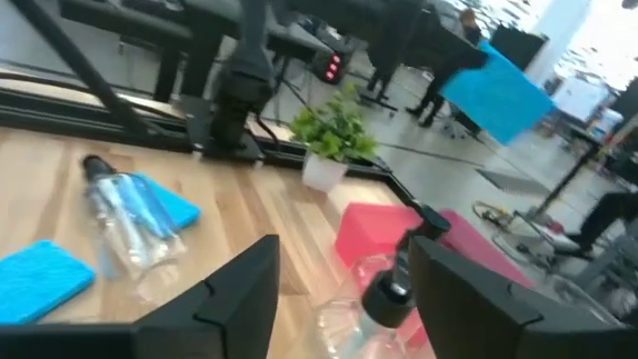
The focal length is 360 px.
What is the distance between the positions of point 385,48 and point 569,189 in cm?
395.4

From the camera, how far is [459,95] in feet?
1.272

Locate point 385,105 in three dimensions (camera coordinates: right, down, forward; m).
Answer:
(0.928, -1.044, 5.146)

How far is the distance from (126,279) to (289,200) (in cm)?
28.0

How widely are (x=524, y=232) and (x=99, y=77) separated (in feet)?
11.890

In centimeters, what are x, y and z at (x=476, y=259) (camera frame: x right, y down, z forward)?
(25.2, 12.9, 58.2)

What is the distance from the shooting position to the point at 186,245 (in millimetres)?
409

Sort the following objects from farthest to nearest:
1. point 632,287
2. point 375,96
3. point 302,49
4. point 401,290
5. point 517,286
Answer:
1. point 375,96
2. point 632,287
3. point 302,49
4. point 401,290
5. point 517,286

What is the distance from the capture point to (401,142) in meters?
4.195

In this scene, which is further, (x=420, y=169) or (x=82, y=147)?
(x=420, y=169)

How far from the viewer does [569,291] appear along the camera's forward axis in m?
2.704

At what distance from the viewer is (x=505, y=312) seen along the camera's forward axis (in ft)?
0.206

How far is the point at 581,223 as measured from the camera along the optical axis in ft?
10.431

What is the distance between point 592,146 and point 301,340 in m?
3.524

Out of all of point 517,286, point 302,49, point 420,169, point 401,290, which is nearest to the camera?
point 517,286

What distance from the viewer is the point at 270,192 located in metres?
0.573

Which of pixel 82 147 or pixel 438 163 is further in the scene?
pixel 438 163

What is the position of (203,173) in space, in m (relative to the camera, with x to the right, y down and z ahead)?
(-0.174, -0.008, 0.544)

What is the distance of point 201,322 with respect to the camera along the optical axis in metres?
0.057

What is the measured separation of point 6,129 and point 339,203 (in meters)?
0.483

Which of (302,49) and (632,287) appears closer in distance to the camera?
(302,49)

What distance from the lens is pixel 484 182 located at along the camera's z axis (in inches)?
162.48

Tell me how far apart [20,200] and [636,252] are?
10.820 feet
